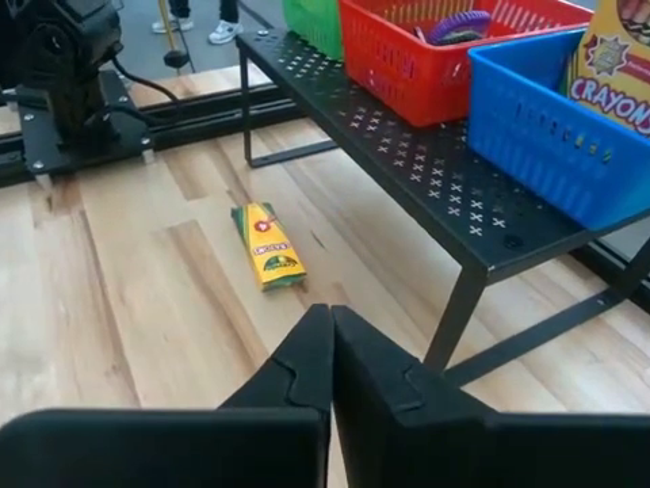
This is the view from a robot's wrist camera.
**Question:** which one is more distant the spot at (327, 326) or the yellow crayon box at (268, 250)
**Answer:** Looks like the yellow crayon box at (268, 250).

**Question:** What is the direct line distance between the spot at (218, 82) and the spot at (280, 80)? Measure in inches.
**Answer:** approx 12.2 in

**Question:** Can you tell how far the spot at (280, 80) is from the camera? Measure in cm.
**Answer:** 33.9 cm or so.

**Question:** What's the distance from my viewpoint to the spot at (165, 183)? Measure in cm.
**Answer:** Around 44.6 cm.

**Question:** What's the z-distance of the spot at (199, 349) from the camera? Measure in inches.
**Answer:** I'd estimate 12.3 in.

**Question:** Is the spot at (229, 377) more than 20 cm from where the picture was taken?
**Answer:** Yep

